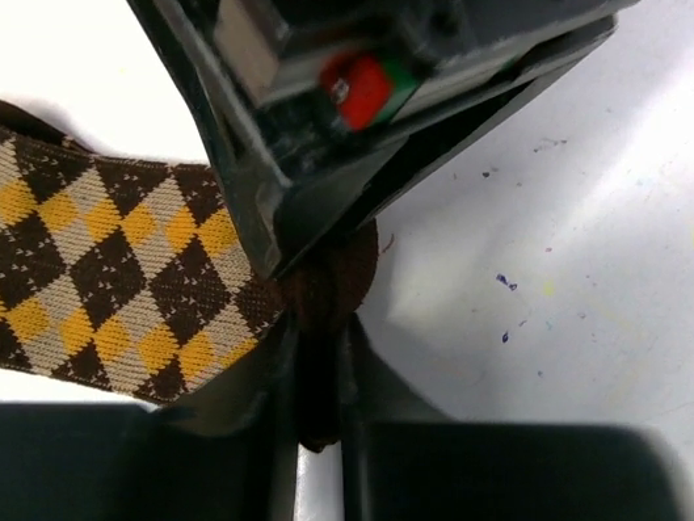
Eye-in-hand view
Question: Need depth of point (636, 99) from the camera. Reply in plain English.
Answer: I'd estimate 15.2 cm.

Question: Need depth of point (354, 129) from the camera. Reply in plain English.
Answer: I'd estimate 5.9 cm.

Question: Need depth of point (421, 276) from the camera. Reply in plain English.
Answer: I'd estimate 15.5 cm.

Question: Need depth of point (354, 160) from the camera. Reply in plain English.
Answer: I'd estimate 6.4 cm.

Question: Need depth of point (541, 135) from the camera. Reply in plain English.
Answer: I'd estimate 15.6 cm.

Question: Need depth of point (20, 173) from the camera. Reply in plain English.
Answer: I'd estimate 16.7 cm.

